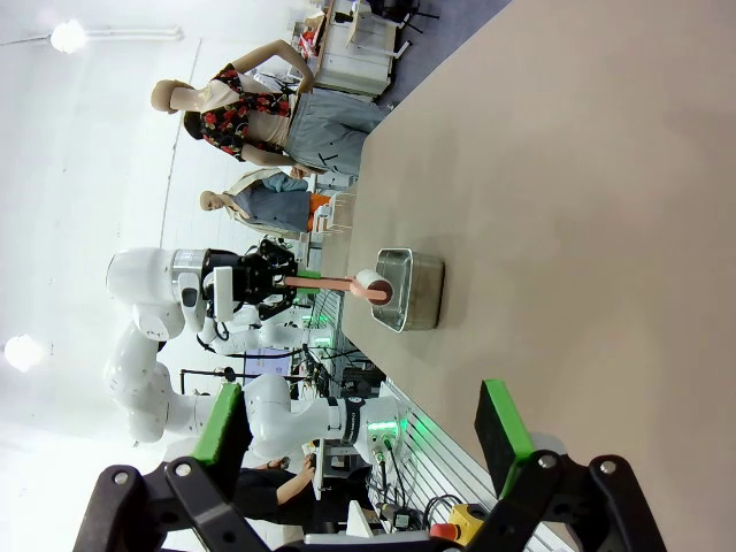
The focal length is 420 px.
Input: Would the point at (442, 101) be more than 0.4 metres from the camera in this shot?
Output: Yes.
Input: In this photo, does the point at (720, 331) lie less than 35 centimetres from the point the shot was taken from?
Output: Yes.
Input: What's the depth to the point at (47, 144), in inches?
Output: Estimated at 156.8 inches.
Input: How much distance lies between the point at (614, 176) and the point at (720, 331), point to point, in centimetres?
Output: 16.1 centimetres or so.
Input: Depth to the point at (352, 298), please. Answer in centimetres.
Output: 115.0 centimetres, roughly.
